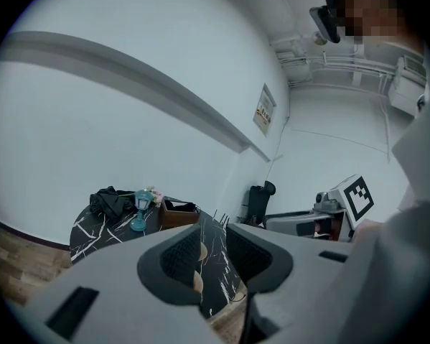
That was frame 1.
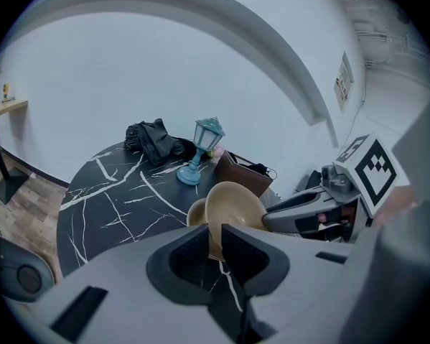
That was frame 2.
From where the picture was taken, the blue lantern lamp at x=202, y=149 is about 269 millimetres away.
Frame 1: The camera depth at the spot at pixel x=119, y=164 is 551 millimetres.
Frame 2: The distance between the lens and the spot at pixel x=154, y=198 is 208 millimetres.
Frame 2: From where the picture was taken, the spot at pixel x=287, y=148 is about 877 millimetres away.
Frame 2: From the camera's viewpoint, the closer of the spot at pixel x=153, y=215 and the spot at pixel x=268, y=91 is the spot at pixel x=153, y=215.
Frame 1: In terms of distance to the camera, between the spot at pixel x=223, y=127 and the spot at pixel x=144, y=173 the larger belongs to the spot at pixel x=223, y=127.
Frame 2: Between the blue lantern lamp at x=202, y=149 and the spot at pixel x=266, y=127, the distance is 645 millimetres.
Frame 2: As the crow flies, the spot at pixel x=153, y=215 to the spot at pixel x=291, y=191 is 1505 millimetres.
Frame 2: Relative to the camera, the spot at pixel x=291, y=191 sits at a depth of 1202 millimetres.
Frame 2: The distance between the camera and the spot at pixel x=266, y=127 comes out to 703 millimetres.
